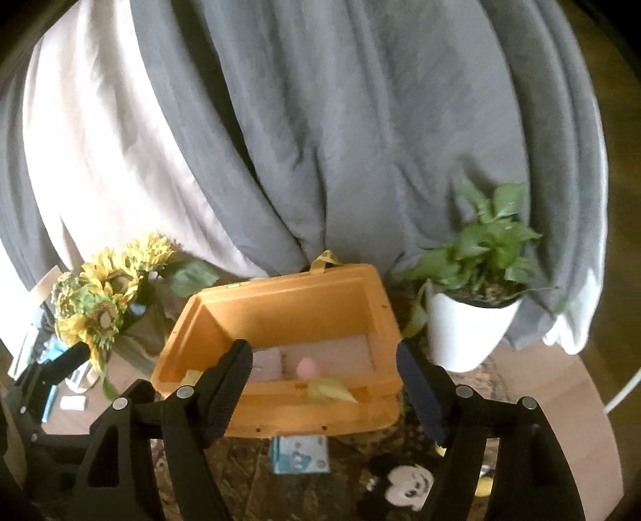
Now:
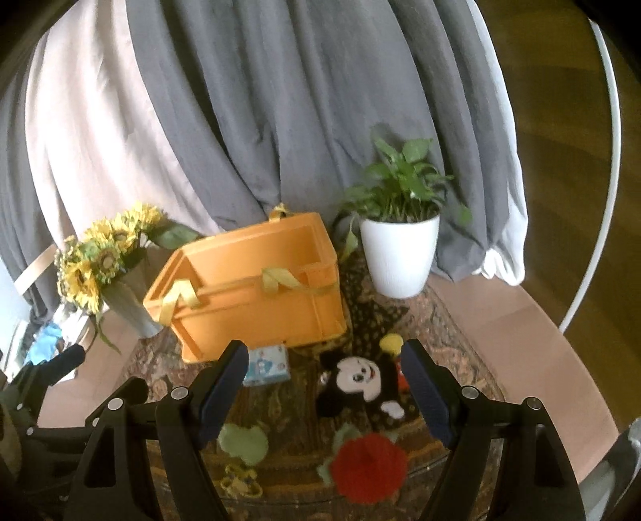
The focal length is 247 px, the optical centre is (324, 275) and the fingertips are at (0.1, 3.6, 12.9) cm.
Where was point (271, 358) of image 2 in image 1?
[309, 452]
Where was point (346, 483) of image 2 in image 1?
out of view
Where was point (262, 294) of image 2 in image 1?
[304, 402]
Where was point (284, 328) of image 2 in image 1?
[326, 417]
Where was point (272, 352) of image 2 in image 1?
[311, 444]
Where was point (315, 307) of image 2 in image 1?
[368, 408]
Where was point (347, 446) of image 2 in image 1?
out of view
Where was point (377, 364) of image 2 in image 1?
[431, 472]
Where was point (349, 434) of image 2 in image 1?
out of view
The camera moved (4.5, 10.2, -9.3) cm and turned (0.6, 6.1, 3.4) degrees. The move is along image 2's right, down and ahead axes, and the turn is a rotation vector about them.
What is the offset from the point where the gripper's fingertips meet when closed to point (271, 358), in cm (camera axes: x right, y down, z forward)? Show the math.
Match in image 1: (309, 452)
Lens distortion: too large to triangulate
Depth by eye ~ 33.4 cm
Right of the camera ~ -7.7 cm
Down from the camera ~ 11.9 cm
From the fingertips = (right, down, depth) - fingertips = (-7.7, 11.9, 33.4) - (0.1, 3.6, 12.9) = (-7.8, 8.3, 20.5) cm
Between the fingers? no
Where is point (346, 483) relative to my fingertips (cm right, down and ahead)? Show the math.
Match in image 1: out of view, so can't triangulate
Depth by eye ~ 16.9 cm
Right of the camera ~ 2.0 cm
Down from the camera ~ 19.5 cm
From the fingertips = (right, down, depth) - fingertips = (2.0, 19.5, 16.9) - (0.1, 3.6, 12.9) = (1.9, 15.9, 4.0) cm
Between the fingers? no
